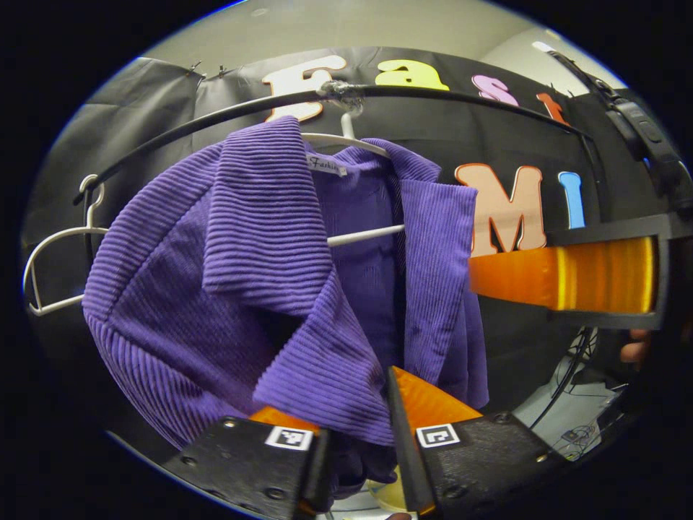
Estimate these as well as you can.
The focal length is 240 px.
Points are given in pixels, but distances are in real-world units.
the spot at pixel column 401, row 326 to the spot at pixel column 330, row 201 straight line: 15.1 cm
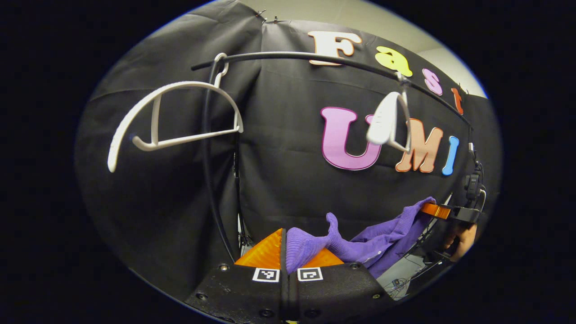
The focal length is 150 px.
the spot at pixel column 328, row 209 to the spot at pixel column 272, row 98 straight line: 61.0 cm
